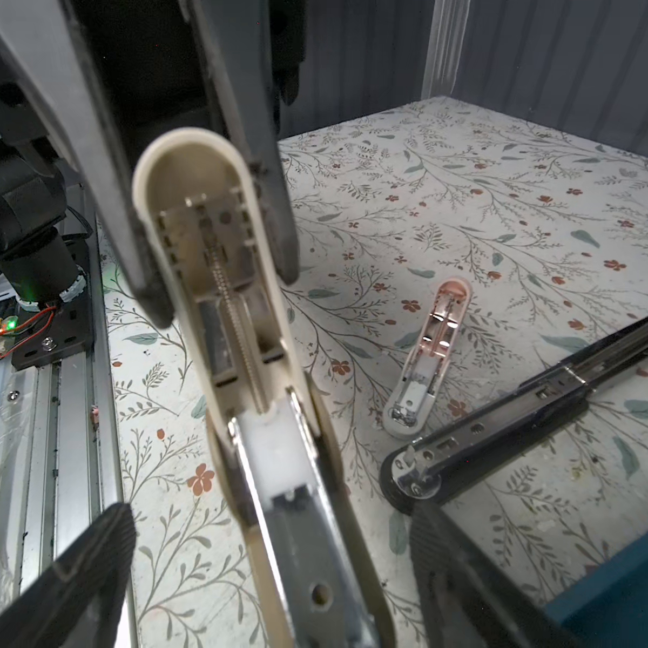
Input: The long black stapler near (560, 393) is fixed in place; which horizontal direction should the cream stapler near (217, 314) be shifted to reach it?
Output: right
Input: If the robot picked up the small pink stapler near (427, 359), which horizontal direction would it need to carry it to reach the cream stapler near (217, 314)?
Output: left
Input: Look at the long black stapler near (560, 393). Is the cream stapler near (217, 314) farther from the camera than that, or closer?
Output: closer
Input: To reach where the cream stapler near (217, 314) sits, must the small pink stapler near (427, 359) move closer to the camera or farther from the camera?
Output: closer
